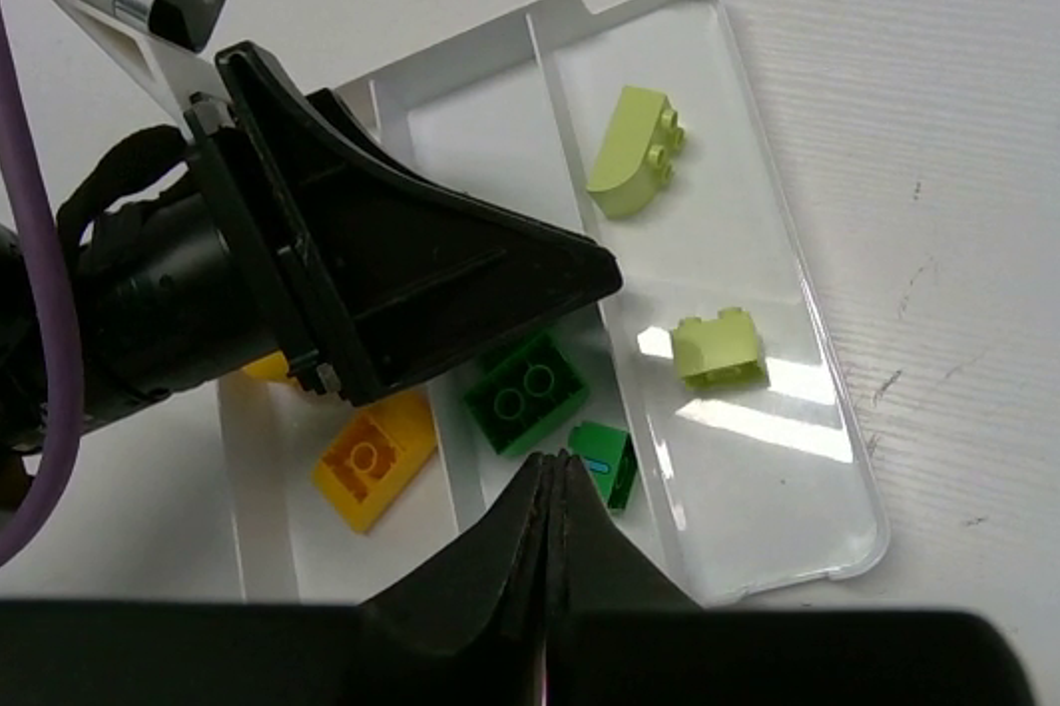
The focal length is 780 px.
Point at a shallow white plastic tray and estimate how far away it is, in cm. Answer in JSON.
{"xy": [756, 499], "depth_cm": 31.2}
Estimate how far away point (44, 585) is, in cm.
41.1
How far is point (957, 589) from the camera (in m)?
0.288
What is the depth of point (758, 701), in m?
0.032
